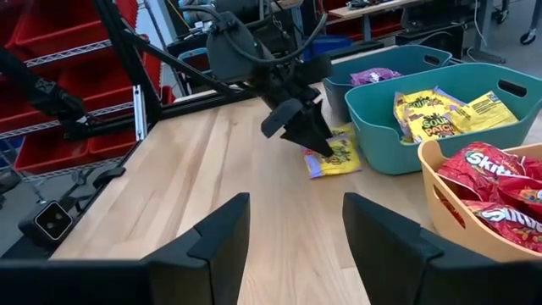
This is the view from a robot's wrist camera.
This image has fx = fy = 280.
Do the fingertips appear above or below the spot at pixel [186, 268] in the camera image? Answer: The fingertips appear above the spot at pixel [186, 268] in the camera image.
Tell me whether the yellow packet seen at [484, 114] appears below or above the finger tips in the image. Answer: The yellow packet seen at [484, 114] appears above the finger tips in the image.
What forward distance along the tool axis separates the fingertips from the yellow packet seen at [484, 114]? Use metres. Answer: Close to 0.232 m.
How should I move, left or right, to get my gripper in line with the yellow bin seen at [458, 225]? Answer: It's right for the yellow bin seen at [458, 225].
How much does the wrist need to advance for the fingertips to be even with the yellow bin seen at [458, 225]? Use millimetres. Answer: I'd say 76 mm.
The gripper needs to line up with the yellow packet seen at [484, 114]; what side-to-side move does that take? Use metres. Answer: Roughly 0.250 m right for the yellow packet seen at [484, 114].
